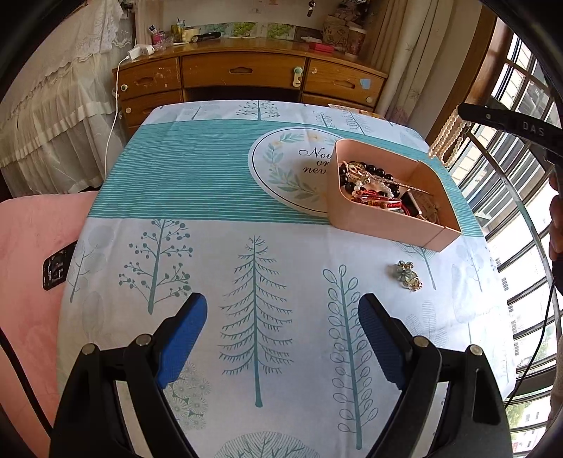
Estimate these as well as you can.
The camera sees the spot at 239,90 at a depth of 73.3 cm.
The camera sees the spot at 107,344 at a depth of 14.0 cm.
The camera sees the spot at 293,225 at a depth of 23.6 cm.
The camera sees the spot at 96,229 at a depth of 20.1 cm.
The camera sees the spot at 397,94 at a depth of 67.9 cm.
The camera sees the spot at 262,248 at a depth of 21.7 cm.
